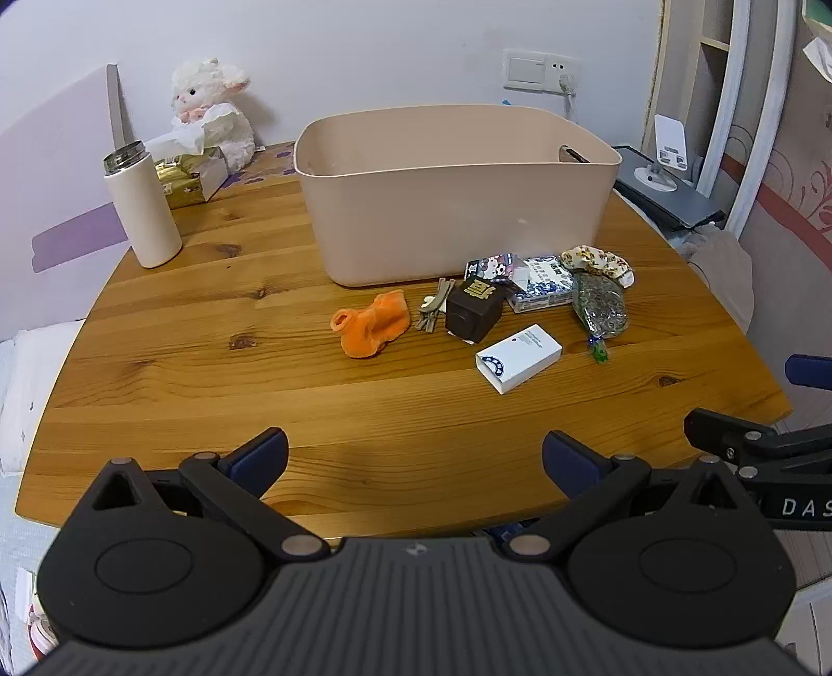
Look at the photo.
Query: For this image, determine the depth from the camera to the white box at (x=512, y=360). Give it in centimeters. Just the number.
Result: 27.7
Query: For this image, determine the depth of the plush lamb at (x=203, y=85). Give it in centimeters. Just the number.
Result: 48.1
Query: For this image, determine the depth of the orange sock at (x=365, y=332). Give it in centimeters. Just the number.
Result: 28.8
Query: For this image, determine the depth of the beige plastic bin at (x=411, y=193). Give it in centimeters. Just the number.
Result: 27.6
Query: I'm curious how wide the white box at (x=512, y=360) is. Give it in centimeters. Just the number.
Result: 3.5
